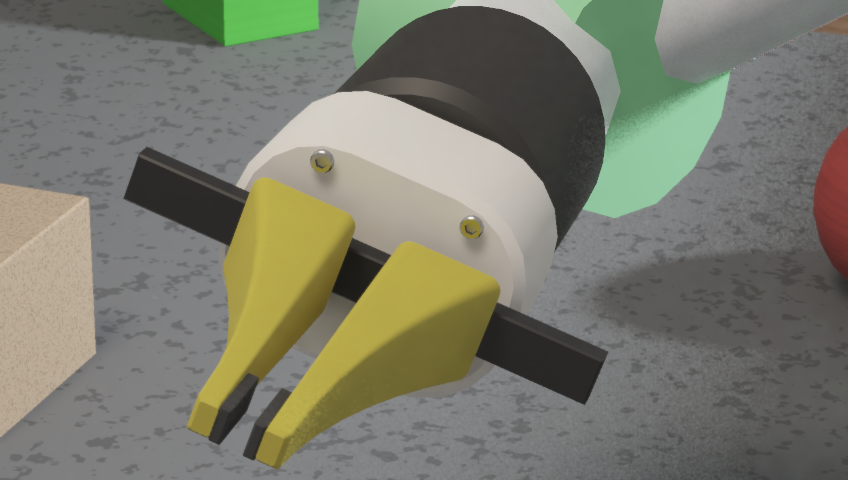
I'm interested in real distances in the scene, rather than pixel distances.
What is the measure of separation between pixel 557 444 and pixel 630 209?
0.21 m

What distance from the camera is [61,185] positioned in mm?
1193

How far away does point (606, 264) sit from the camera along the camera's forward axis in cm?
112.6

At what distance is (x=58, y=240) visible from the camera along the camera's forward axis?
40.00 inches

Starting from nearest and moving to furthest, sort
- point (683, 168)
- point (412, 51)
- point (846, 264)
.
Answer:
point (412, 51) → point (683, 168) → point (846, 264)

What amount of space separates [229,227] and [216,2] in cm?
69.2

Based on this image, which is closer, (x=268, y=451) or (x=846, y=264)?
(x=268, y=451)

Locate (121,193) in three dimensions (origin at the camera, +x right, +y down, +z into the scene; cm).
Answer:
(-11.5, -1.8, 118.6)

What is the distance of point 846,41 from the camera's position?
4.407 ft

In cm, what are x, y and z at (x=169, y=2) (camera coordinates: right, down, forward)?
(-11.3, -10.5, 137.8)

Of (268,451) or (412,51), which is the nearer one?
(268,451)

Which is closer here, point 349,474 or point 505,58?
point 505,58

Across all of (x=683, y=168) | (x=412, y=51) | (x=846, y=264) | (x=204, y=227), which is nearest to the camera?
(x=204, y=227)

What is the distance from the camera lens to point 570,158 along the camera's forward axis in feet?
2.31

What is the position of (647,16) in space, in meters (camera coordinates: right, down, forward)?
(0.056, -0.056, 0.782)

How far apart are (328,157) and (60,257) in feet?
1.27

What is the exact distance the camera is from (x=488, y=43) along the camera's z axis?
0.71 metres

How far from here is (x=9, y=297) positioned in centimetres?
99.0

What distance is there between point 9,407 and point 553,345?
39.5cm

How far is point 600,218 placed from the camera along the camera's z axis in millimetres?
1165

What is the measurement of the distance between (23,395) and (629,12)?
1.026ft

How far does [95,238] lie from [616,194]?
39.1 centimetres

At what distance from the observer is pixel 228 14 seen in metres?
1.33
